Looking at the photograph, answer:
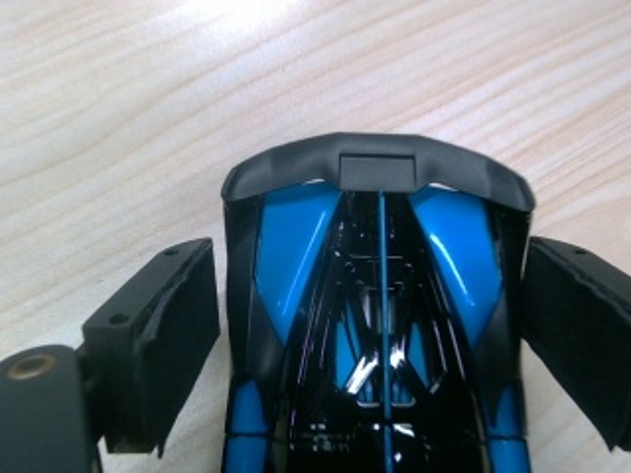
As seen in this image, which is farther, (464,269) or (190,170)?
(190,170)

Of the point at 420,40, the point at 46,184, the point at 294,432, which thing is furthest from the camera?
the point at 420,40

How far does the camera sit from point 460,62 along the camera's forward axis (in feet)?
0.479

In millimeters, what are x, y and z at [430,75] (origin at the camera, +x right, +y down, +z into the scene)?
(39, -55, 144)

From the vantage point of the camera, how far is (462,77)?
0.144 meters

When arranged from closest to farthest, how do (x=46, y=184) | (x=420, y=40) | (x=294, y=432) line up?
(x=294, y=432), (x=46, y=184), (x=420, y=40)

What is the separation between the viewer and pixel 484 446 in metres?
0.075

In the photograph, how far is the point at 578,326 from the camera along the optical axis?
7.2cm

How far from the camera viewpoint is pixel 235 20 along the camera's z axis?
14.9 centimetres

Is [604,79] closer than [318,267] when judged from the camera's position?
No

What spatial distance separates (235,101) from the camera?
0.138 meters

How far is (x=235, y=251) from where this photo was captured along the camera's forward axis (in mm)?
82

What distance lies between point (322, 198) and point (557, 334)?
0.051 metres

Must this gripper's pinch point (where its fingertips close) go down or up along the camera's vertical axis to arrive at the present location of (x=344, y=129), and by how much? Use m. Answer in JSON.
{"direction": "up", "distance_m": 0.042}

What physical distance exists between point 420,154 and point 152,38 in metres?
0.110

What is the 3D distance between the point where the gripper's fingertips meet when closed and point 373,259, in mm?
32

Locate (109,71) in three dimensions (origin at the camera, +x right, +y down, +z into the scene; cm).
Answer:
(-6.7, -5.4, 14.0)

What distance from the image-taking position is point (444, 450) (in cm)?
7.5

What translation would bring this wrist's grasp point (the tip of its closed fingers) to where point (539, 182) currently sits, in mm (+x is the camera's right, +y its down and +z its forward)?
(57, -25, 19)

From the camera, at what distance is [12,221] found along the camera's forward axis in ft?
0.404

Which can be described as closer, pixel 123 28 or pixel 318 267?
pixel 318 267

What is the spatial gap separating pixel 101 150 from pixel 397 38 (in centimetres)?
10.4

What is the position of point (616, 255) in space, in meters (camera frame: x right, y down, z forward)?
(0.090, 0.006, 0.124)

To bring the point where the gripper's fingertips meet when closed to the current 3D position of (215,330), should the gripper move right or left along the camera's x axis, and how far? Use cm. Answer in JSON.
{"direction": "left", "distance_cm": 3.4}

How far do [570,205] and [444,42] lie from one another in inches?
2.77

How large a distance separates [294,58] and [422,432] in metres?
0.120

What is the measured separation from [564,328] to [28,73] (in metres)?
0.166
